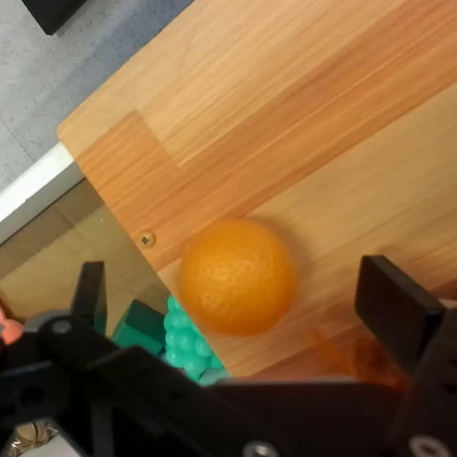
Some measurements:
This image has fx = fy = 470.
<question>I need the width of the plastic orange.</question>
<answer>Roughly 0.042 m.</answer>
<question>Depth to the plastic orange, please.</question>
<answer>Roughly 0.153 m.</answer>
